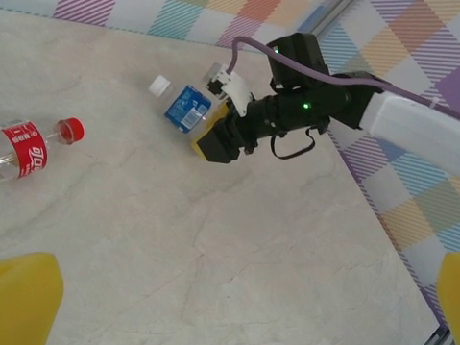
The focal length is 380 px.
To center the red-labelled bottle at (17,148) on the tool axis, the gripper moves 23.3cm left and 11.2cm down.
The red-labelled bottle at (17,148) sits 37.1cm from the gripper's fingertips.
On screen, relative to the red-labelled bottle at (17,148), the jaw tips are lower.
